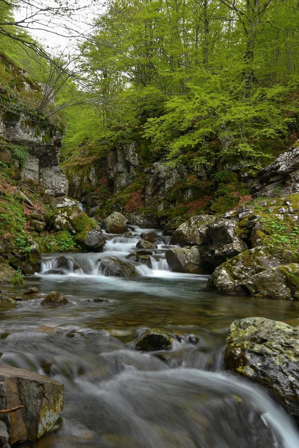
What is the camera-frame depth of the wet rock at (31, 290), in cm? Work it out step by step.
Edges: (23, 292), (38, 290)
Physical size across the line of sight ≈ 35.1 cm
Size in the image = sqrt((38 - 23)^2 + (292 - 290)^2) = 15 px
Focal length ≈ 270 px
Distance = focal length * physical size / size in the image = 270 * 35.1 / 15 = 631.8 cm
